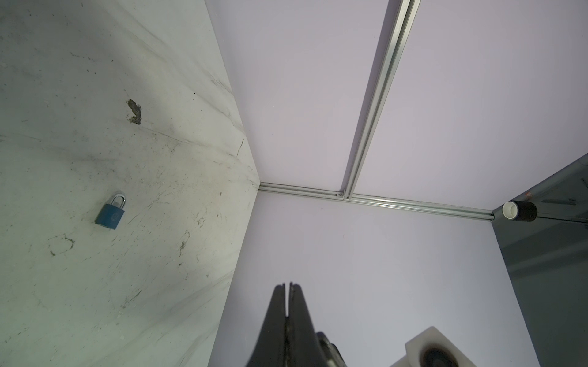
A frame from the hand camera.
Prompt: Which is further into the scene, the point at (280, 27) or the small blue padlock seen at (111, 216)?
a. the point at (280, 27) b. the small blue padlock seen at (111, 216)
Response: a. the point at (280, 27)

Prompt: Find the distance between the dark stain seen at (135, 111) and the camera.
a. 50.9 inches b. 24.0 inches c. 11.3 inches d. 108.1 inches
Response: c. 11.3 inches

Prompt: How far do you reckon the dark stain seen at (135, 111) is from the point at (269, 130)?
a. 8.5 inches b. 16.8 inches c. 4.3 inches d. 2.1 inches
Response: b. 16.8 inches

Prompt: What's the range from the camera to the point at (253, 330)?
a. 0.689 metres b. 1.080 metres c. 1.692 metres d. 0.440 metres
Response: a. 0.689 metres

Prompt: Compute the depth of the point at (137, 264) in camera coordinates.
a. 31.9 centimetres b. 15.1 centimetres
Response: a. 31.9 centimetres

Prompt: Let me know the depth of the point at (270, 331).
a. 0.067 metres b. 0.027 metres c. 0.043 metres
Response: a. 0.067 metres

